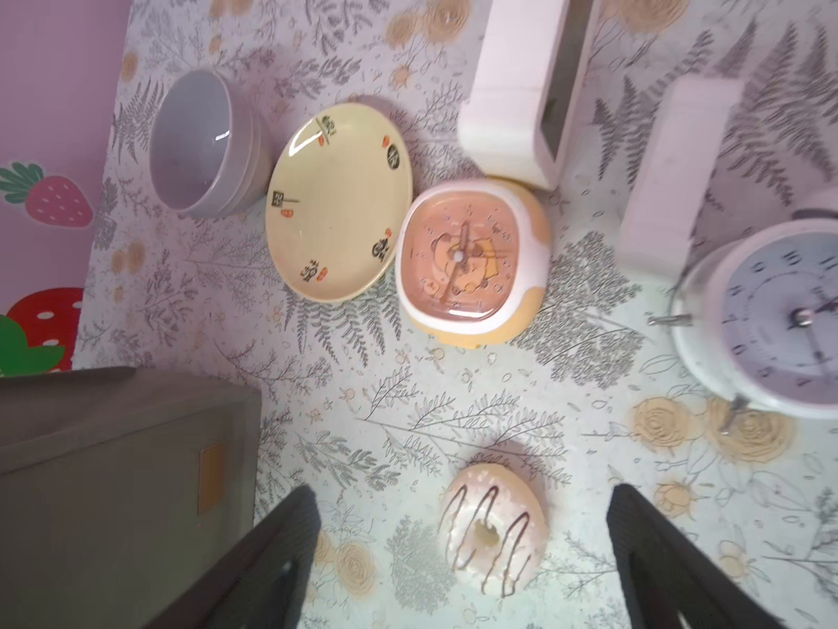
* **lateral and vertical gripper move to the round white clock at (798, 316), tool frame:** 14 centimetres right, then 2 centimetres up
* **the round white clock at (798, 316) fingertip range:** 15 centimetres
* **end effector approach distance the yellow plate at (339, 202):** 25 centimetres
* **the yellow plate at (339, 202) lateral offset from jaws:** 11 centimetres left
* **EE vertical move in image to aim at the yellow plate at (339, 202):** up
